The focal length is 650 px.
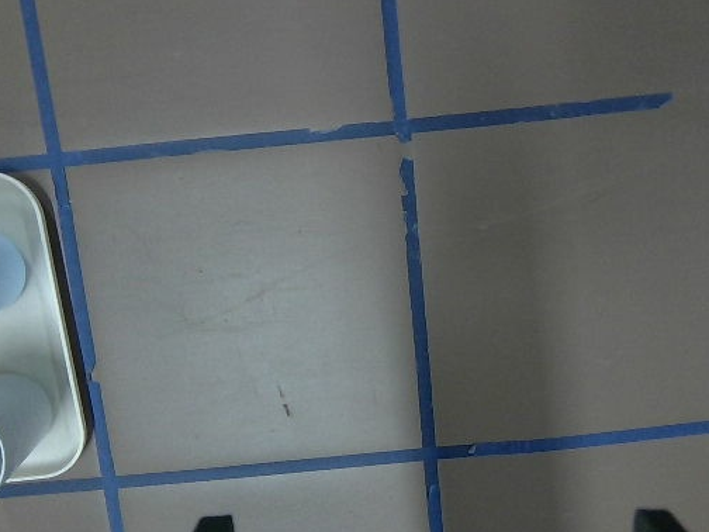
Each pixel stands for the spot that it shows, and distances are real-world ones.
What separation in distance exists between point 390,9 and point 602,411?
0.324m

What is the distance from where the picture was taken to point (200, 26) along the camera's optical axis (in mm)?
447

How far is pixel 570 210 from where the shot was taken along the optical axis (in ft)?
1.491

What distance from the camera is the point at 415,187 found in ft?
1.497

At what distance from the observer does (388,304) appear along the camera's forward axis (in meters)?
0.468

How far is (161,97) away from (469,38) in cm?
21.3

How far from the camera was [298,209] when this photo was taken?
46.1 centimetres

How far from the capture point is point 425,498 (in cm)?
48.8

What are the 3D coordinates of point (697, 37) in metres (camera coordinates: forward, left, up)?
(0.435, -0.232, 0.155)

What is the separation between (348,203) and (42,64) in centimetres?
22.6

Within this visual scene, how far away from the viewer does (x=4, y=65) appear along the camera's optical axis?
0.455 metres

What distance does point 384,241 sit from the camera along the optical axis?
462 mm

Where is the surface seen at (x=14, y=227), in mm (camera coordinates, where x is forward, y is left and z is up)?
(467, 238, 27)

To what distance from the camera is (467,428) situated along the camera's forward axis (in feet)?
1.572

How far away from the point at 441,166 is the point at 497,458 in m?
0.220

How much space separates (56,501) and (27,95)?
11.76 inches

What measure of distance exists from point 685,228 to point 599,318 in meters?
0.087

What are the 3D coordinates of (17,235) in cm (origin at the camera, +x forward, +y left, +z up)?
(46.8, 23.6, 2.1)

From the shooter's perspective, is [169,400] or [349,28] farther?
[169,400]
